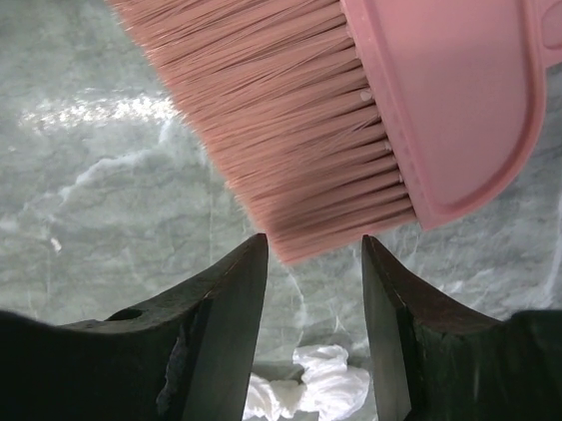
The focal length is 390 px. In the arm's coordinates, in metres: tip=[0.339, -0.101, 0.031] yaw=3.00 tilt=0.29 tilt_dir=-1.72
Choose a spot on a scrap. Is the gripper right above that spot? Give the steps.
Scrap: pixel (309, 392)
Going straight down, the gripper lands at: (313, 228)
Offset right in the image: about -0.005 m
Offset up in the image: about -0.114 m
Image right, in the arm's axes = (cos(yaw), sin(yaw)) = (cos(3.00), sin(3.00)) = (-0.990, 0.141)
Image up, in the arm's axes = (-sin(yaw), cos(yaw)) = (-0.141, -0.990)
Move = offset right * image right + offset up * image up = -0.005 * (-0.990, 0.141) + (-0.114) * (-0.141, -0.990) = (0.021, 0.112) m
New position = tip + move = (0.339, -0.101) + (0.021, 0.112) = (0.360, 0.011) m
Distance to move = sqrt(0.021^2 + 0.112^2) = 0.114 m
Lined up (within 0.02 m)? 0.114 >= 0.02, so no
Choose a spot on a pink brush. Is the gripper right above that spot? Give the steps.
Pink brush: pixel (299, 108)
Going straight down, the gripper lands at: (313, 228)
Offset right in the image: about -0.003 m
Offset up in the image: about 0.051 m
Image right, in the arm's axes = (cos(yaw), sin(yaw)) = (cos(3.00), sin(3.00)) = (-0.990, 0.141)
Image up, in the arm's axes = (-sin(yaw), cos(yaw)) = (-0.141, -0.990)
Move = offset right * image right + offset up * image up = -0.003 * (-0.990, 0.141) + 0.051 * (-0.141, -0.990) = (-0.004, -0.051) m
New position = tip + move = (0.339, -0.101) + (-0.004, -0.051) = (0.335, -0.152) m
Distance to move = sqrt((-0.004)^2 + (-0.051)^2) = 0.051 m
Lined up (within 0.02 m)? 0.051 >= 0.02, so no
